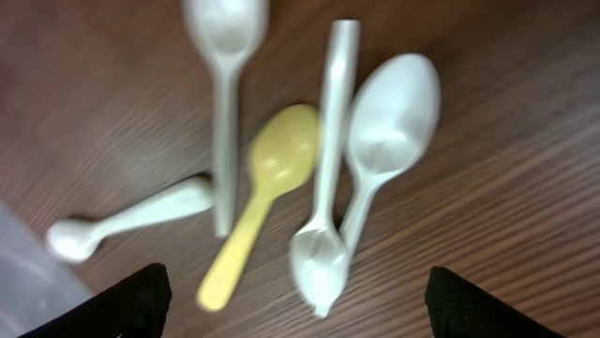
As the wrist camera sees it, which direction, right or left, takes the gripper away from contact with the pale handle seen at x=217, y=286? right
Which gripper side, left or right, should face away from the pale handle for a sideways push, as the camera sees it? right
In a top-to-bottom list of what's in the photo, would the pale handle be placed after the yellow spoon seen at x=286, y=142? yes
